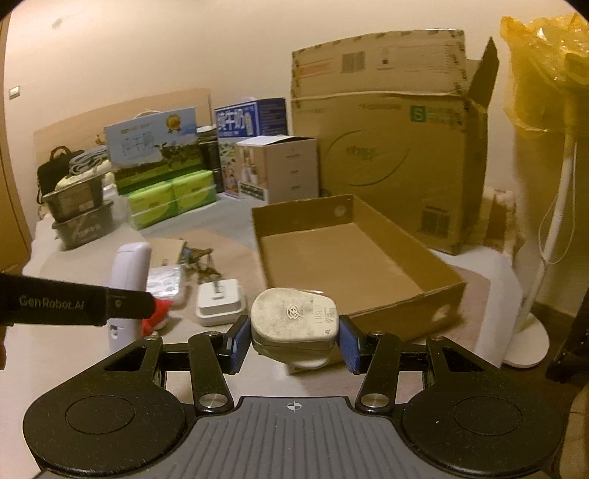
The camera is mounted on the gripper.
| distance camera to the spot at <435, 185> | 41 cm |
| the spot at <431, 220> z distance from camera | 44 cm |
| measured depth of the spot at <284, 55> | 120 cm |
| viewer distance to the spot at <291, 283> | 40 cm |
